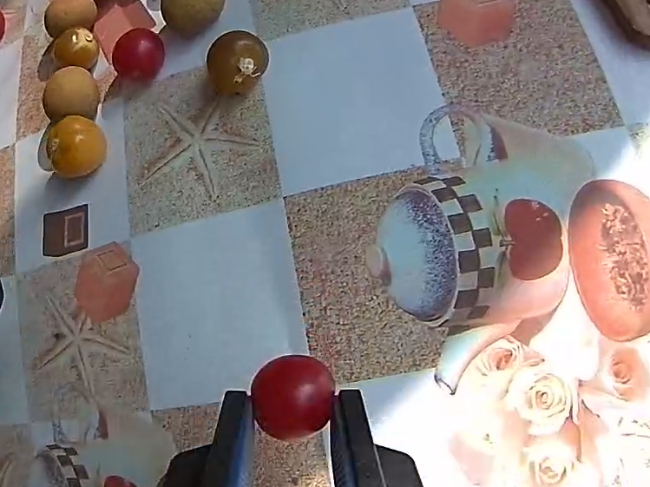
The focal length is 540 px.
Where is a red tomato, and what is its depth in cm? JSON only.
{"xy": [294, 388], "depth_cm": 11.5}
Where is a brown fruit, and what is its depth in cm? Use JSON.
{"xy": [68, 12], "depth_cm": 20.8}
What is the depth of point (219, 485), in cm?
8.2
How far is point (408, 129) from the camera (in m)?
0.177
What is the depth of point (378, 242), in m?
0.174
